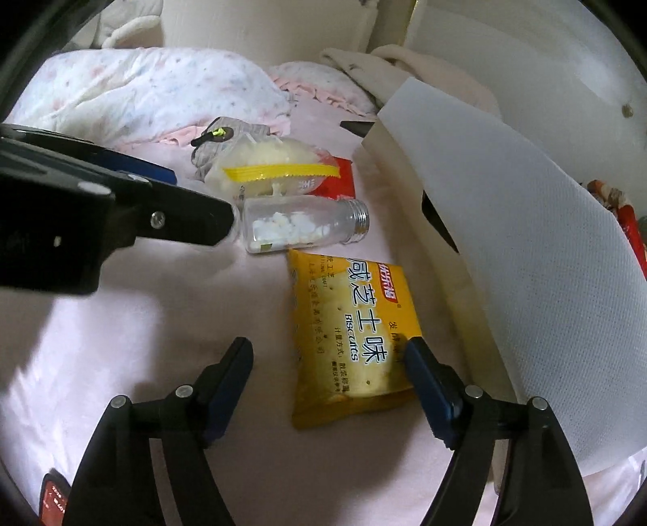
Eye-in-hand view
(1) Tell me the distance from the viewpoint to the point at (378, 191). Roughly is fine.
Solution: Around 24 cm.
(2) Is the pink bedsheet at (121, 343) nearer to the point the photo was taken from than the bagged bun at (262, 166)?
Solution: Yes
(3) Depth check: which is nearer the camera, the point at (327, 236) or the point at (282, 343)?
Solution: Should be the point at (282, 343).
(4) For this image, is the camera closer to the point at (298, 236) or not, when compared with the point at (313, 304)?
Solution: No
